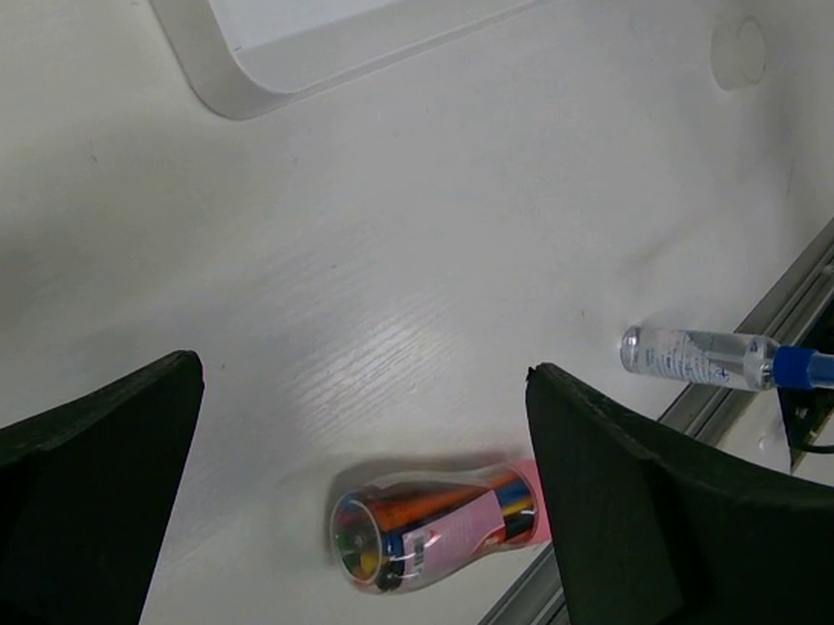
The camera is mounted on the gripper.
(1) how far do the fingers have to go forward to get to the bottle at (715, 359)
Solution: 11.4cm
(2) Is the white tray at (274, 17) inside 10cm of the manipulator's finger tips? (Y/N)
Solution: N
(3) Align with the bottle at (715, 359): left or right?
Solution: right
